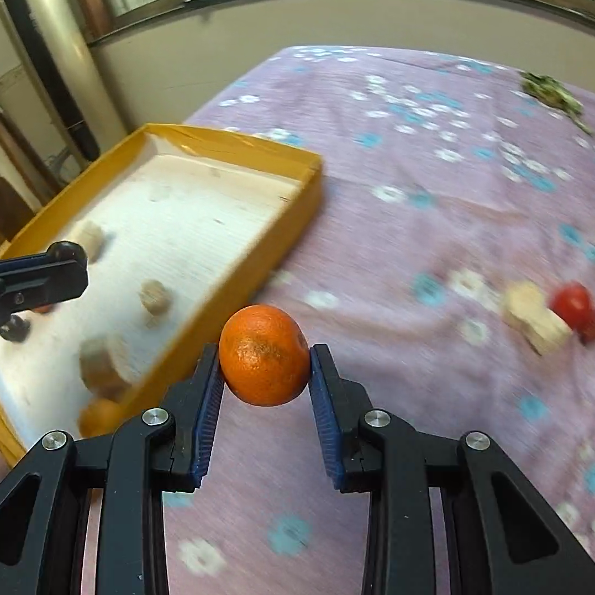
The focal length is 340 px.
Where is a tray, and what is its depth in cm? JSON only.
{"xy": [201, 212], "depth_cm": 30.0}
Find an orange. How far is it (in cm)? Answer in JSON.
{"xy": [263, 346], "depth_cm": 10.4}
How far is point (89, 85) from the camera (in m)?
1.445
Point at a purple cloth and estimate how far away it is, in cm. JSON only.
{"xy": [459, 187], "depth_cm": 25.4}
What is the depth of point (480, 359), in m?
0.165
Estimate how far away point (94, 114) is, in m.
1.547
